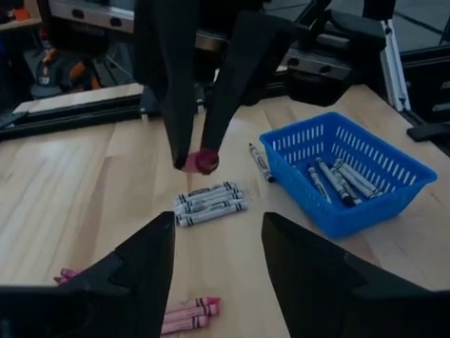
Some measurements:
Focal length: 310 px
What distance lies between the magenta crayon near x=194, y=323 and the tips of the gripper? In millimetres, please. No need to be exact. Say it as you would aloud.
one hundred ninety-five millimetres
